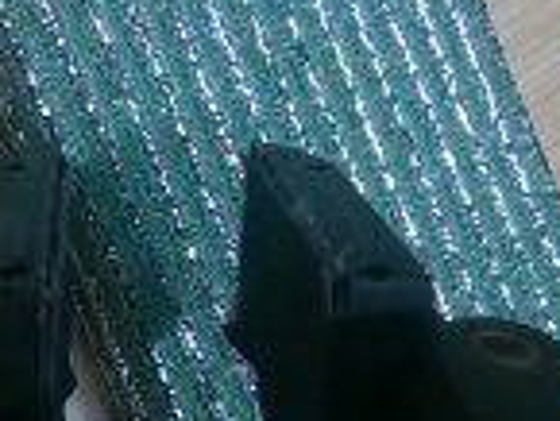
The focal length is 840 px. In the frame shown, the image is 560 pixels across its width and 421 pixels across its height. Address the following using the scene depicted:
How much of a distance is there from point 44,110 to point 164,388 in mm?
43

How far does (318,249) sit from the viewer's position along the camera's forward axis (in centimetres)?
8.2

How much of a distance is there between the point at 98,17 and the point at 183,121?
19 millimetres

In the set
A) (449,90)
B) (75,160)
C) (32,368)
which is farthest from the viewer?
(449,90)

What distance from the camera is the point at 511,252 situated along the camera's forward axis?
0.152 m

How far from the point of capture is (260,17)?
12.8cm

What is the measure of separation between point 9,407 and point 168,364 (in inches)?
1.68

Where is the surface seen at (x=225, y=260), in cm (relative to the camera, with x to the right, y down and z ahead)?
(-0.8, 0.7, 11.8)

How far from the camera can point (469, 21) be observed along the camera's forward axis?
0.153m

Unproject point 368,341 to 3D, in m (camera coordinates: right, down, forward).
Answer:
(0.007, 0.012, 0.078)

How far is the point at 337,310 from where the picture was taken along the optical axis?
7.7cm

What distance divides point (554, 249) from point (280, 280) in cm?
8.1

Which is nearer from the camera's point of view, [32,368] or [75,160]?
[32,368]

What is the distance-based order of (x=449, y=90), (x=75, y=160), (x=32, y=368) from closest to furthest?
(x=32, y=368) < (x=75, y=160) < (x=449, y=90)

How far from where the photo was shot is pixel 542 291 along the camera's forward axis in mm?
155

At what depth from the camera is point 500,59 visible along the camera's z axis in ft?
0.512

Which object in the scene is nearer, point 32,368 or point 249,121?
point 32,368

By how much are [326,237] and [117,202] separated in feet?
0.120

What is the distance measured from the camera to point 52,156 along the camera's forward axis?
94mm

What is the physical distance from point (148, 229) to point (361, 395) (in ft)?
0.139

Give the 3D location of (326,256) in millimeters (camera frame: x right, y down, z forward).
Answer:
(4, 4, 80)

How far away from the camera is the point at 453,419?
7.1cm
